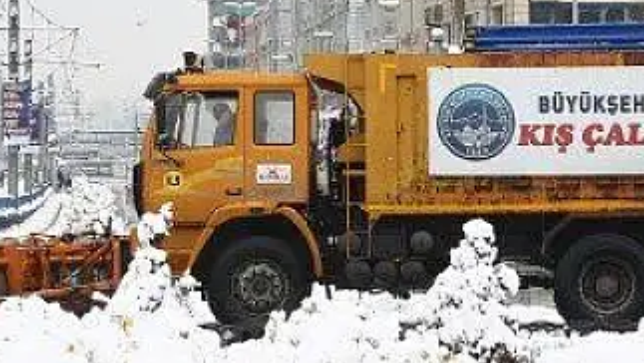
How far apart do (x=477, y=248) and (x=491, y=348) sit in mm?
1986

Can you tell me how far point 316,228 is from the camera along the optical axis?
21672 millimetres

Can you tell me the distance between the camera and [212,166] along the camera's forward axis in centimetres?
2127

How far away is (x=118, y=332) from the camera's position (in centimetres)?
836

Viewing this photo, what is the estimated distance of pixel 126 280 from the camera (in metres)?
12.4

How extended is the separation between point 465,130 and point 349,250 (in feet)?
5.64

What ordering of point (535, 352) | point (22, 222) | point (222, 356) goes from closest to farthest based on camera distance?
point (222, 356), point (535, 352), point (22, 222)

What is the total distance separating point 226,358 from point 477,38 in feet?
42.5

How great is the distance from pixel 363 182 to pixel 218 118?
166cm

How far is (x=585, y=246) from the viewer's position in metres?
21.3

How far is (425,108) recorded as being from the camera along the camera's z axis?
21.3 meters

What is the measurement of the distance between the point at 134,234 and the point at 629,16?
2212 inches

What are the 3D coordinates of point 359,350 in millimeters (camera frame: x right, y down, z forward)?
(159, 709, 8706)

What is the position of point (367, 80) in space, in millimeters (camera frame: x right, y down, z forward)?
(475, -1045, 21438)

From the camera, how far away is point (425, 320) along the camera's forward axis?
13367mm

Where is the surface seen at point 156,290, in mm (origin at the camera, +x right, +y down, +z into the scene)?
(-1029, 676, 12825)

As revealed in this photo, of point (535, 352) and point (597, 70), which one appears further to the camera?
point (597, 70)

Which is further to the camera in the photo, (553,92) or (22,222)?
(22,222)

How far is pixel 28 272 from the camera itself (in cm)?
2040

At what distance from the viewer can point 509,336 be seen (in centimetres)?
1179

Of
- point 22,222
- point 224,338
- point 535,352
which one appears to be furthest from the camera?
point 22,222

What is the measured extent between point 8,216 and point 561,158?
40705 millimetres

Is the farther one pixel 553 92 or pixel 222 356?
pixel 553 92
